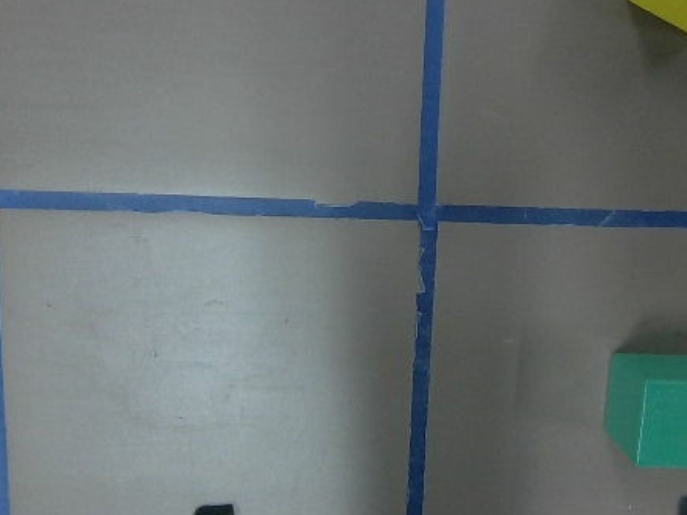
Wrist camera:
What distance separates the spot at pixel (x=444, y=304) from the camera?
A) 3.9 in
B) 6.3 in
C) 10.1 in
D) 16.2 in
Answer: D
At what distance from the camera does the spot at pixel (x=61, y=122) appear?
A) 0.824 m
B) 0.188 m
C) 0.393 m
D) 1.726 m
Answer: C
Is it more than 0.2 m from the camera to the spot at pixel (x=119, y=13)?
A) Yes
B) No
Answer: A
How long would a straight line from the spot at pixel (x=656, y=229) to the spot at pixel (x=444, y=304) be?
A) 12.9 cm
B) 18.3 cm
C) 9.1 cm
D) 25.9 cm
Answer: A
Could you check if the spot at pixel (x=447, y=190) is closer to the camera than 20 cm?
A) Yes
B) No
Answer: B
